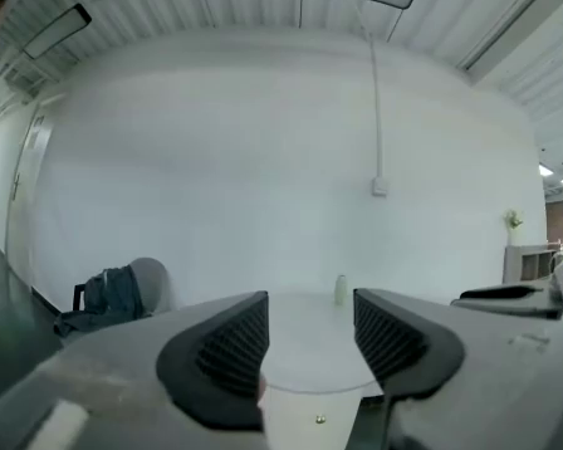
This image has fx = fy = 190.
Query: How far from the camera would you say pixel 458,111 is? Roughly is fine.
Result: Roughly 87 centimetres.
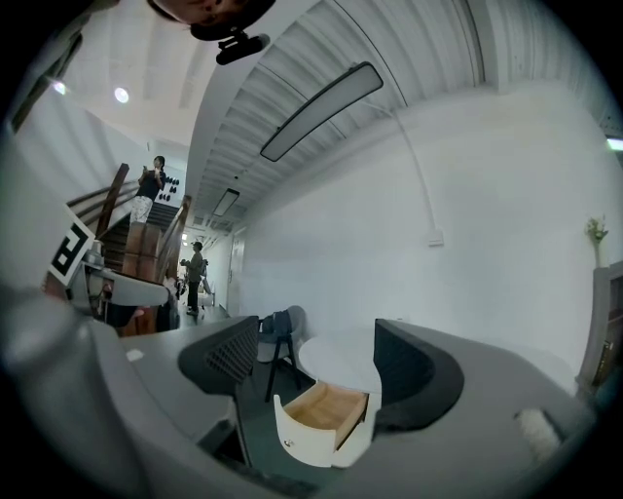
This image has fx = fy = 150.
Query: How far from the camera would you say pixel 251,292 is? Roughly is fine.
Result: Roughly 225 centimetres.
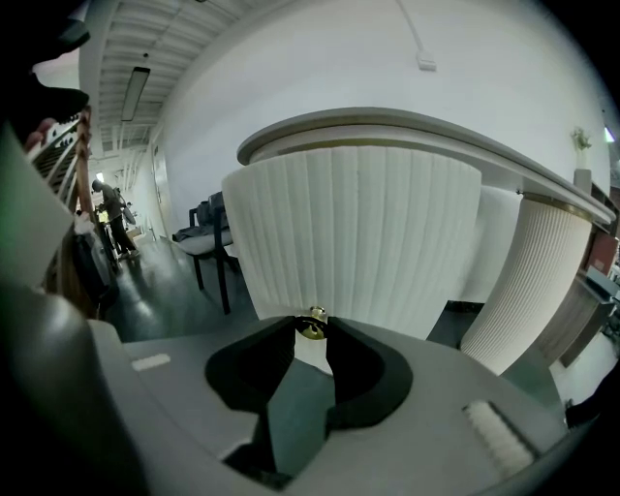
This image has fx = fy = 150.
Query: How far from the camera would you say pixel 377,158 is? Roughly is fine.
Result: Roughly 8 centimetres.
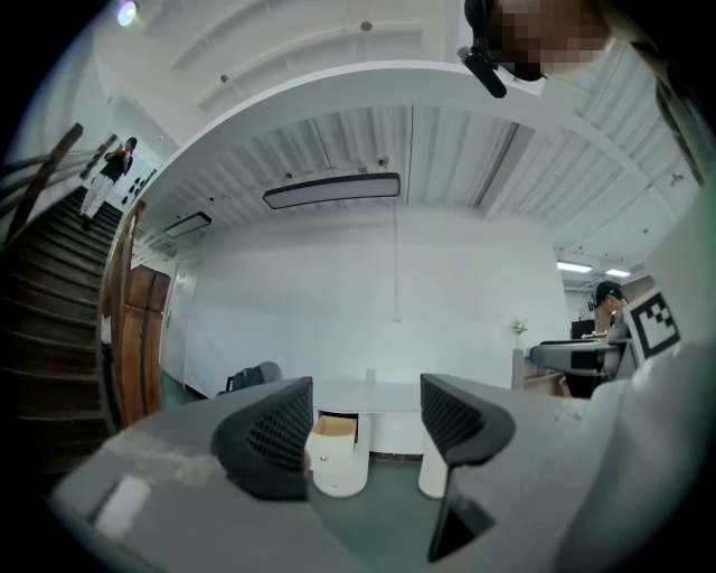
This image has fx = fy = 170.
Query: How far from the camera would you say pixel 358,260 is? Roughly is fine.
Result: Roughly 163 centimetres.
